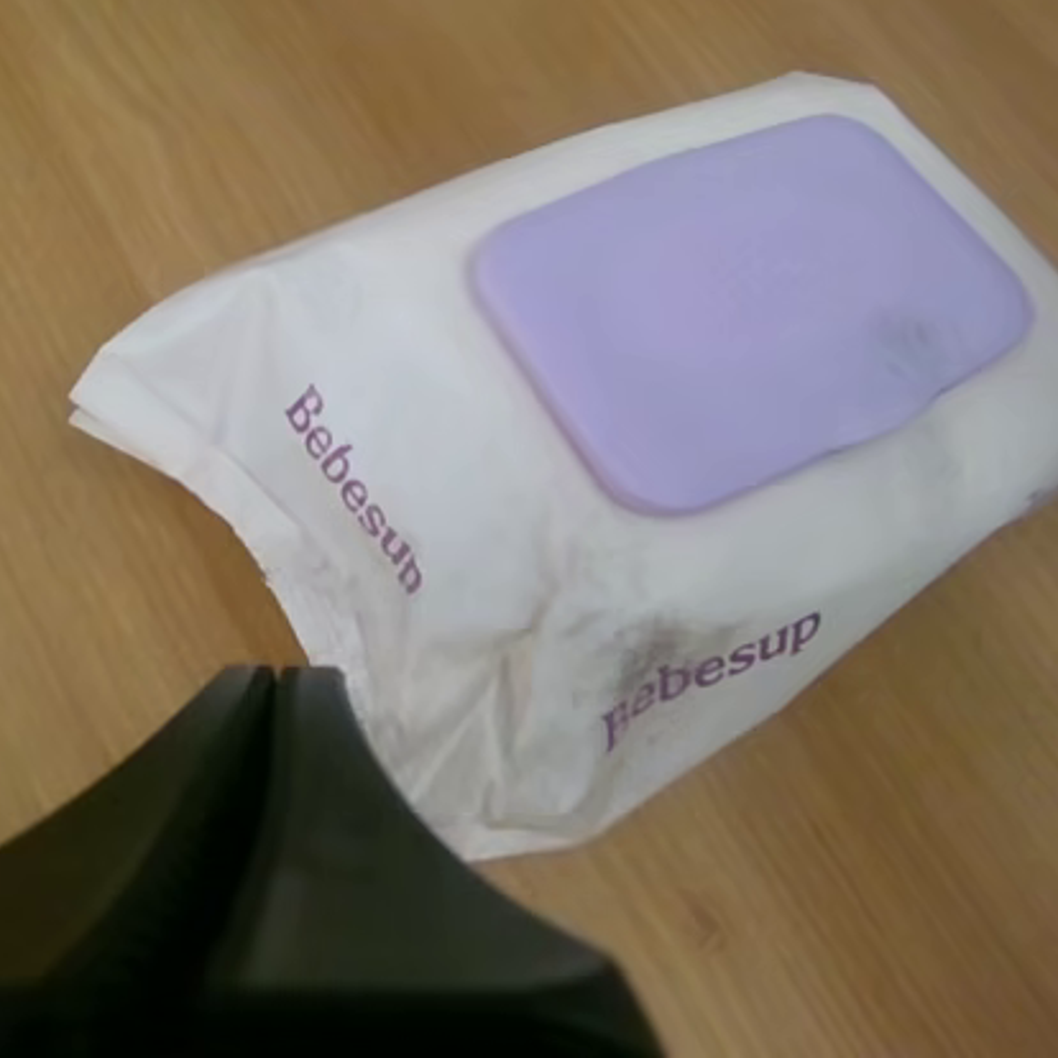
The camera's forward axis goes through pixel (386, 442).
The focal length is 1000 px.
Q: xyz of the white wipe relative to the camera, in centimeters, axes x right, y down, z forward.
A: (2.7, 3.4, 16.4)
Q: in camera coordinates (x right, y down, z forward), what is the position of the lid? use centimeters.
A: (6.8, -2.6, 18.9)
